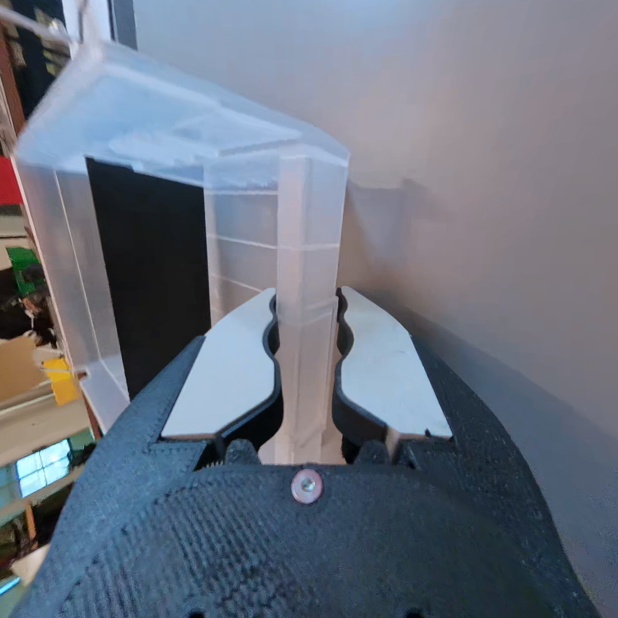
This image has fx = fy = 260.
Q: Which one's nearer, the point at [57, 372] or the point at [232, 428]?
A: The point at [232, 428].
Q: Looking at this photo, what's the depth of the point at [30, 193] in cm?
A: 22.2 cm.
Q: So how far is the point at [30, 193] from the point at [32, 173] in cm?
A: 1.6 cm.
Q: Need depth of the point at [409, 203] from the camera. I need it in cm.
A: 11.7 cm.
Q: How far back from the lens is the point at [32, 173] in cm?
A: 21.8 cm.
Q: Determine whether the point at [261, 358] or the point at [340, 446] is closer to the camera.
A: The point at [261, 358].
